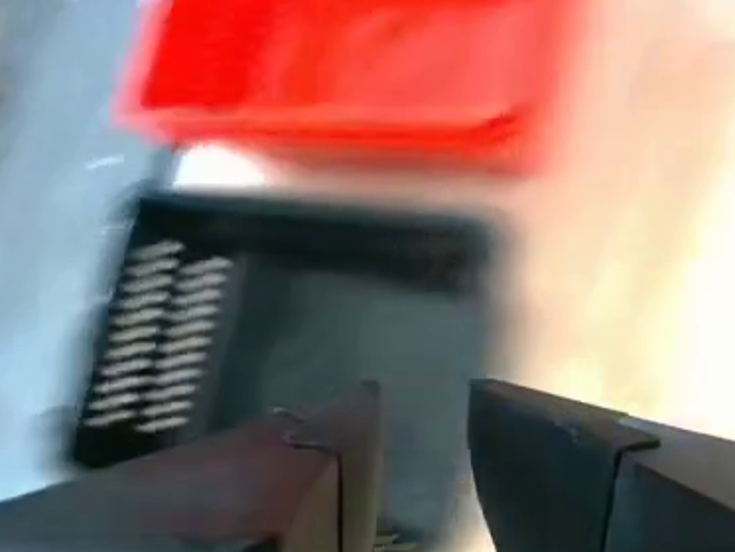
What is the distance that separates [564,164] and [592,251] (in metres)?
0.06

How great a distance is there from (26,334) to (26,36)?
42.62 inches

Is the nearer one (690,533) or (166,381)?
(690,533)

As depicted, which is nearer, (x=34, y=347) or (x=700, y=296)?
(x=700, y=296)

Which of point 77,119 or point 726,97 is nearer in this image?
point 726,97

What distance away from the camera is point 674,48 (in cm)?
40.9

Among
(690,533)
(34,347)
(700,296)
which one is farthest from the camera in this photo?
(34,347)

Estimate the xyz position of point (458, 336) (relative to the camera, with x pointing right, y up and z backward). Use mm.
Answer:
(57, -38, -402)

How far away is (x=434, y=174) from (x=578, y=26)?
135mm

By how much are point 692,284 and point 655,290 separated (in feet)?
0.06

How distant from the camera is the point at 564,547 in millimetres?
67

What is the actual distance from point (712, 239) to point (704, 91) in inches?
3.91

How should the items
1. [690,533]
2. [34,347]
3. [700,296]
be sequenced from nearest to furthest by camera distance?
1. [690,533]
2. [700,296]
3. [34,347]

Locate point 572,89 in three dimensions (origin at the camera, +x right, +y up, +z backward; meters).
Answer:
(0.134, 0.121, -0.422)

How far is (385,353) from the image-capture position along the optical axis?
16.54 inches

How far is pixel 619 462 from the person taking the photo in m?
0.06

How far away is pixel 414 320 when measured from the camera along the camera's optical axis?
418 millimetres

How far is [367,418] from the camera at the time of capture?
0.09 metres

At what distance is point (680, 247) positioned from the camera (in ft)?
1.21

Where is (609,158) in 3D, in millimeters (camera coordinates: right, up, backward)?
(152, 73, -404)

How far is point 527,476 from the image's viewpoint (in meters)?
0.08

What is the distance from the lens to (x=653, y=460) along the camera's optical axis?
0.06 metres

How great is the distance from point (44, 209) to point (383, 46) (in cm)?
168.9
